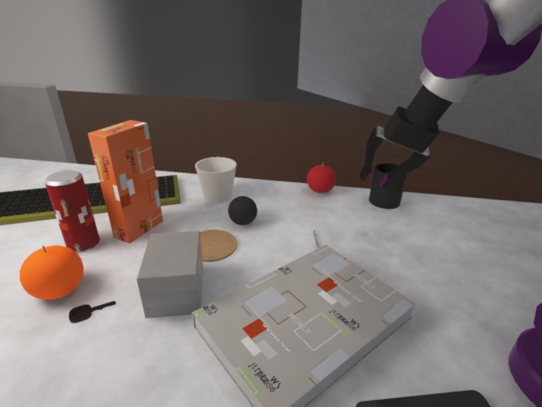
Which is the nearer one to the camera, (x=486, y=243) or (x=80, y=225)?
(x=80, y=225)

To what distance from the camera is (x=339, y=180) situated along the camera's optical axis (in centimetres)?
264.9

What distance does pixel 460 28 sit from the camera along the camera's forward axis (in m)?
0.393

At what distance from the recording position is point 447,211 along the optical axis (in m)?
0.734

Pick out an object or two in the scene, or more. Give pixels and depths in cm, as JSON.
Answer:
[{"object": "can", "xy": [72, 209], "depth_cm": 54.5}, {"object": "book", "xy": [300, 327], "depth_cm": 42.0}, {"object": "coaster", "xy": [217, 245], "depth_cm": 60.5}, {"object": "box", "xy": [127, 178], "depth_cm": 57.1}]

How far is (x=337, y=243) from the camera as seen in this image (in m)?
0.622

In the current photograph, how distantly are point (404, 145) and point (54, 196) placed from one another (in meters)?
0.550

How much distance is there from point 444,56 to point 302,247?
0.358m

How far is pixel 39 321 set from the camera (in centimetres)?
45.6

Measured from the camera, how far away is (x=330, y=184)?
2.511 feet

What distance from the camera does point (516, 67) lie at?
0.433 meters

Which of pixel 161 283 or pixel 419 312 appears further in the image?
pixel 419 312

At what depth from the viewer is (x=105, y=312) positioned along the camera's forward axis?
47.1 centimetres

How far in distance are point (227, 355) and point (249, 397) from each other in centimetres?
4.9

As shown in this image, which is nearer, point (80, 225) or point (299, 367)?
point (299, 367)

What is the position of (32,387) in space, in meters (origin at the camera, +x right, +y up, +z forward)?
(-0.263, -0.203, 0.376)

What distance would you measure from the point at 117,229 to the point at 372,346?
459mm

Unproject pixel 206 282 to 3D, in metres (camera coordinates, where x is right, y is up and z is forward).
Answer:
(-0.100, -0.122, 0.527)
